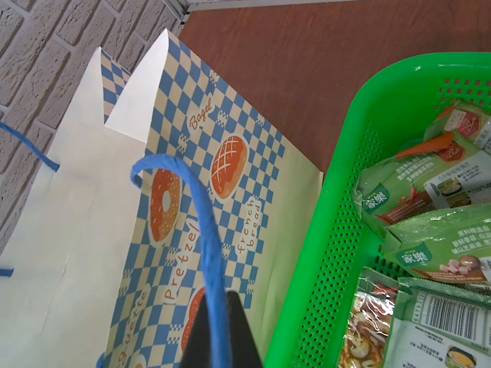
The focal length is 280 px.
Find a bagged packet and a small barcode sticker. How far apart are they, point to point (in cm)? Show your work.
Bagged packet: pixel (474, 348), depth ≈ 20.7 cm
Small barcode sticker: pixel (449, 315), depth ≈ 22.8 cm
Difference in the image plane ≈ 1.1 cm
Depth difference = 22.8 - 20.7 = 2.1 cm
Straight-line distance = √(difference in the image plane² + depth difference²) = √(1.1² + 2.1²) = 2.4 cm
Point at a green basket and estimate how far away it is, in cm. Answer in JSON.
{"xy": [402, 102], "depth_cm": 28.7}
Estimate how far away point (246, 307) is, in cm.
27.0
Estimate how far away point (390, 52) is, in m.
0.387
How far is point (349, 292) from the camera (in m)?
0.292
